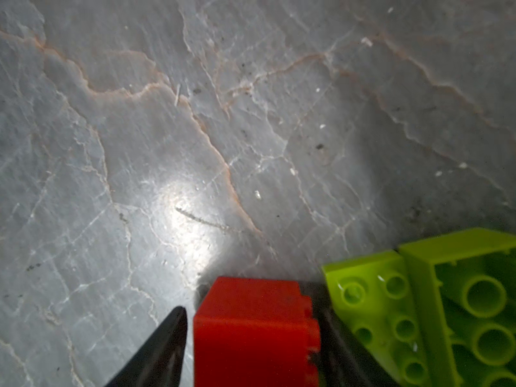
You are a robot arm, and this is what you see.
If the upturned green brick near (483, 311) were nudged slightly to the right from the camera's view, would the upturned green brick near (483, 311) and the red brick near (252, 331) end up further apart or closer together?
further apart
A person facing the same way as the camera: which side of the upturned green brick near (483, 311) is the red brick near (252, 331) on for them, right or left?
left
